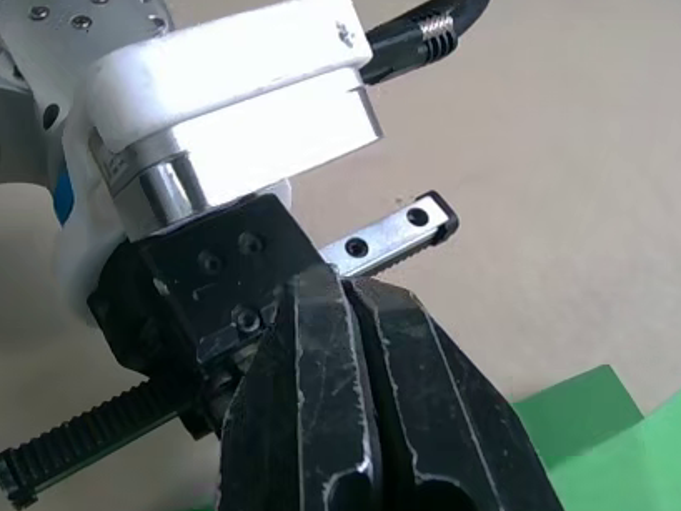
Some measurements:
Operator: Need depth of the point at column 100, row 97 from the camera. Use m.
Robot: 0.103 metres.
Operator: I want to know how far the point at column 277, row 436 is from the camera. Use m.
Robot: 0.063 metres.
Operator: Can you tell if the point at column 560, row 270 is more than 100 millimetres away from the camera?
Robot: Yes.
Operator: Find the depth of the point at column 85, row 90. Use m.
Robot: 0.106 metres.
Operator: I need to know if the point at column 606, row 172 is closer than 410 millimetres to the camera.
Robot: Yes.
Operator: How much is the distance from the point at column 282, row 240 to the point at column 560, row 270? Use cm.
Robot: 12.7 centimetres.
